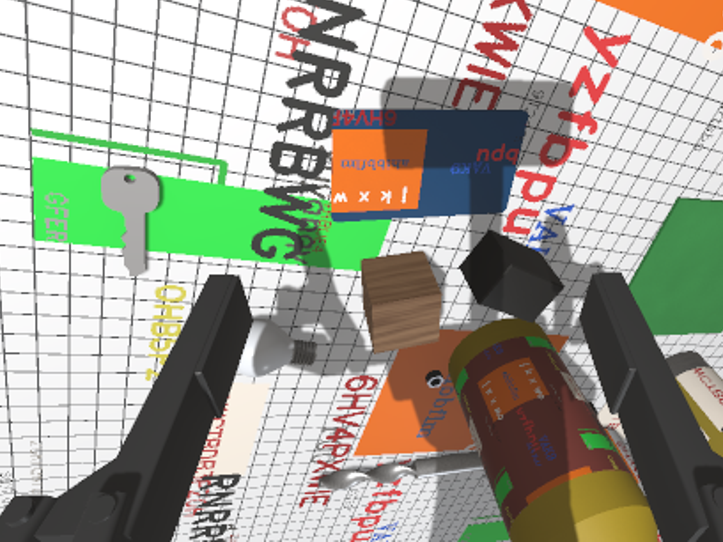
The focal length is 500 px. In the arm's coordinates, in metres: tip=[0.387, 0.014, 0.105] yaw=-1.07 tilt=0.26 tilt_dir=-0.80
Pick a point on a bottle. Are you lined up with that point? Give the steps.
Bottle: at (543, 441)
Spot straight below the gripper: (370, 169)
Offset right in the image ≈ 0.061 m
Offset up in the image ≈ -0.113 m
Image right, in the arm's axes = (cos(yaw), sin(yaw)) = (cos(-1.07), sin(-1.07)) = (0.480, -0.877)
Image up, in the arm's axes = (-sin(yaw), cos(yaw)) = (0.877, 0.480)
Move = offset right * image right + offset up * image up = 0.061 * (0.480, -0.877) + (-0.113) * (0.877, 0.480) = (-0.070, -0.108) m
Target = tip + move = (0.387, 0.014) + (-0.070, -0.108) = (0.317, -0.094) m
Distance to move = sqrt((-0.070)^2 + (-0.108)^2) = 0.129 m
Lined up (within 0.02 m)? 0.129 >= 0.02, so no
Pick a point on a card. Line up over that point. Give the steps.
Card: at (422, 162)
Spot straight below the gripper: (370, 169)
Offset right in the image ≈ 0.023 m
Offset up in the image ≈ 0.000 m
Image right, in the arm's axes = (cos(yaw), sin(yaw)) = (cos(-1.07), sin(-1.07)) = (0.480, -0.877)
Image up, in the arm's axes = (-sin(yaw), cos(yaw)) = (0.877, 0.480)
Move = offset right * image right + offset up * image up = 0.023 * (0.480, -0.877) + 0.000 * (0.877, 0.480) = (0.011, -0.020) m
Target = tip + move = (0.387, 0.014) + (0.011, -0.020) = (0.398, -0.006) m
Distance to move = sqrt(0.011^2 + (-0.020)^2) = 0.023 m
Lined up before moving (within 0.02 m)? 0.023 >= 0.02, so no
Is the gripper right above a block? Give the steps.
Block: at (511, 277)
Spot straight below the gripper: (370, 169)
Offset right in the image ≈ 0.058 m
Offset up in the image ≈ -0.050 m
Image right, in the arm's axes = (cos(yaw), sin(yaw)) = (cos(-1.07), sin(-1.07)) = (0.480, -0.877)
Image up, in the arm's axes = (-sin(yaw), cos(yaw)) = (0.877, 0.480)
Move = offset right * image right + offset up * image up = 0.058 * (0.480, -0.877) + (-0.050) * (0.877, 0.480) = (-0.016, -0.075) m
Target = tip + move = (0.387, 0.014) + (-0.016, -0.075) = (0.371, -0.061) m
Distance to move = sqrt((-0.016)^2 + (-0.075)^2) = 0.077 m
Lined up (within 0.02 m)? 0.077 >= 0.02, so no
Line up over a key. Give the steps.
Key: at (132, 208)
Spot straight below the gripper: (370, 169)
Offset right in the image ≈ -0.094 m
Offset up in the image ≈ -0.002 m
Image right, in the arm's axes = (cos(yaw), sin(yaw)) = (cos(-1.07), sin(-1.07)) = (0.480, -0.877)
Image up, in the arm's axes = (-sin(yaw), cos(yaw)) = (0.877, 0.480)
Move = offset right * image right + offset up * image up = -0.094 * (0.480, -0.877) + (-0.002) * (0.877, 0.480) = (-0.047, 0.081) m
Target = tip + move = (0.387, 0.014) + (-0.047, 0.081) = (0.340, 0.095) m
Distance to move = sqrt((-0.047)^2 + 0.081^2) = 0.094 m
Lined up before moving (within 0.02 m)? 0.094 >= 0.02, so no
